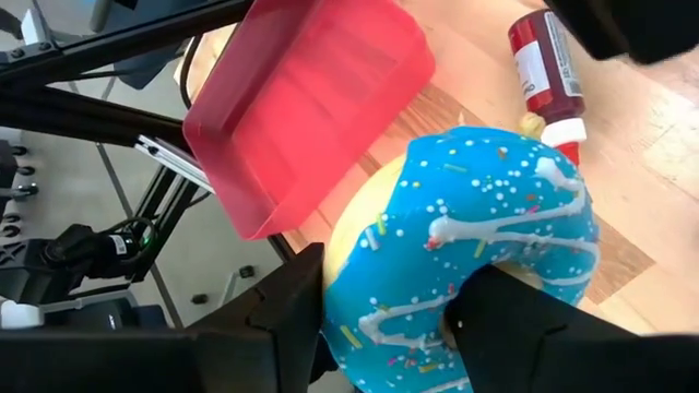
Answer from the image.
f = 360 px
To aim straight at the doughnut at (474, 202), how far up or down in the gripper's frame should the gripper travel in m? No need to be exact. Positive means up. 0.03
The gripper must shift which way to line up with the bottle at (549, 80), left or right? right
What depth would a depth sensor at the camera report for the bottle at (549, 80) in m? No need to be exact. 0.24
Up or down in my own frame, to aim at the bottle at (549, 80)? up
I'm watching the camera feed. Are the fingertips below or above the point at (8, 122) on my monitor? below
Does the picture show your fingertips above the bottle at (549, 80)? no
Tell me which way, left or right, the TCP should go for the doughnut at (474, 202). right
